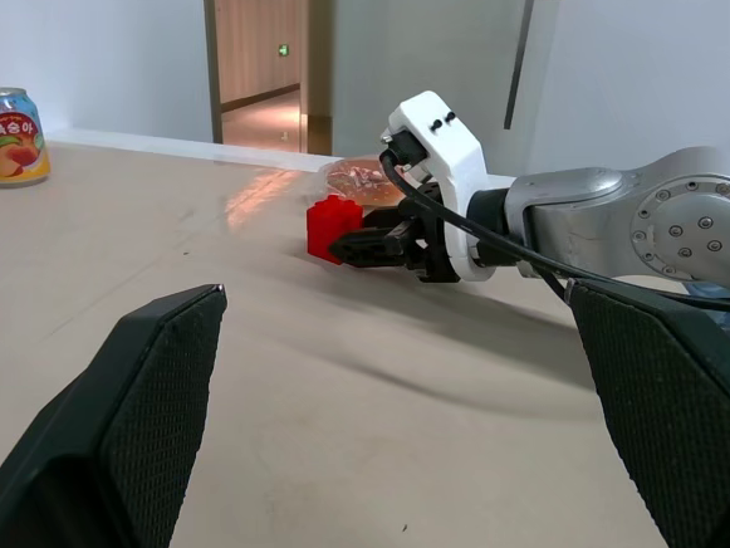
<question>Estimate depth: the spot at (405, 382). Reply in plain English.</question>
<answer>Looks like 255 mm.</answer>
<question>I want to know how far the spot at (405, 382) is from the spot at (386, 394). Reply in plain English.</question>
<answer>It's about 14 mm.</answer>
<question>Compute the norm of the vector from the spot at (322, 317) to the spot at (554, 278). Reply in plain English.</question>
<answer>About 137 mm.</answer>
<question>depth of the spot at (588, 272)
Reply in plain English.</question>
<answer>Approximately 253 mm.</answer>
<question>Depth to the spot at (554, 278), please. Reply in plain English.</question>
<answer>269 mm.</answer>
